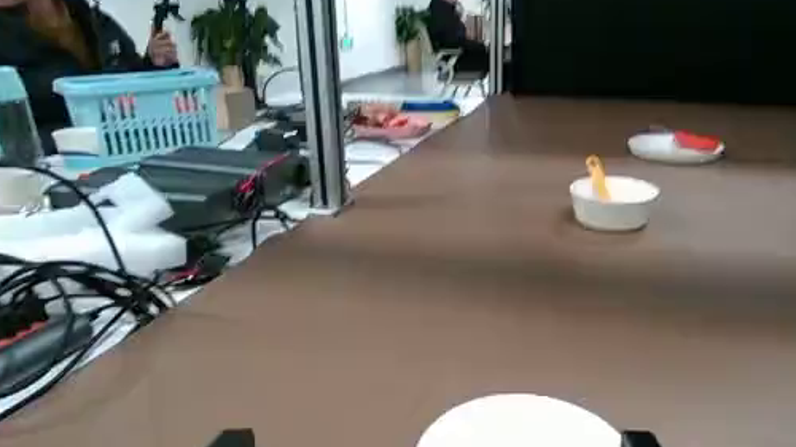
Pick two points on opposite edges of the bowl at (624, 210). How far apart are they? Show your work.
True size ≈ 10.4 cm
Edges: (573, 200), (652, 205)
Apparent size = sqrt((652 - 573)^2 + (205 - 200)^2) = 79 px
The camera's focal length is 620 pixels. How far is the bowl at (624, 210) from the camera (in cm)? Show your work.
Depth = focal length * true size / apparent size = 620 * 10.4 / 79 = 81.6 cm
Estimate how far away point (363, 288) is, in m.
0.67
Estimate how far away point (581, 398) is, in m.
0.48
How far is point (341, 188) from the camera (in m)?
0.90
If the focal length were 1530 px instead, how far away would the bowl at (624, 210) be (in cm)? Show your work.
Depth = focal length * true size / apparent size = 1530 * 10.4 / 79 = 201.4 cm
